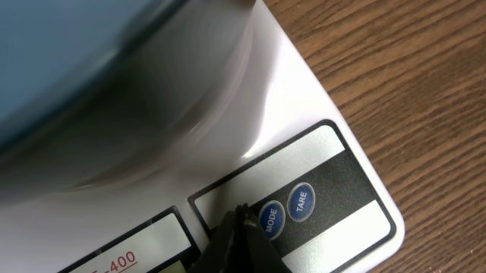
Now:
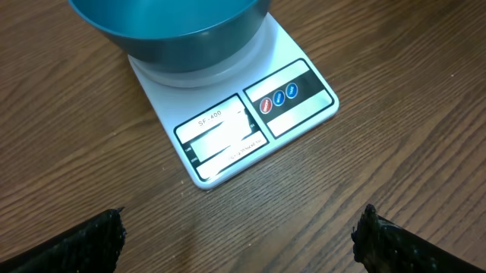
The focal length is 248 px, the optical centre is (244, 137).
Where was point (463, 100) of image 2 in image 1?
out of view
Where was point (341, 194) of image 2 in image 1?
out of view
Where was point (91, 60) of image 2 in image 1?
out of view
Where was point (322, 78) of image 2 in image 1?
[372, 171]
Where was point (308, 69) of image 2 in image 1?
[342, 148]
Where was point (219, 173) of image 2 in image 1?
out of view
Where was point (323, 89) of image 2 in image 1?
[374, 198]
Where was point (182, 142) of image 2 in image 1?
out of view
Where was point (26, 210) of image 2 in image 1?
out of view
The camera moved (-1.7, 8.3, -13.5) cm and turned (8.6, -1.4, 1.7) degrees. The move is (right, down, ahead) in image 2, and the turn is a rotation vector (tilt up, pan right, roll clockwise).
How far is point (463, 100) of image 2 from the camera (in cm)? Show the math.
In image 1: out of view, so can't triangulate
Depth by eye ≈ 23.7 cm
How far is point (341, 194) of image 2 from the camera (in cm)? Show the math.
In image 1: out of view, so can't triangulate
Depth by eye ≈ 21.2 cm
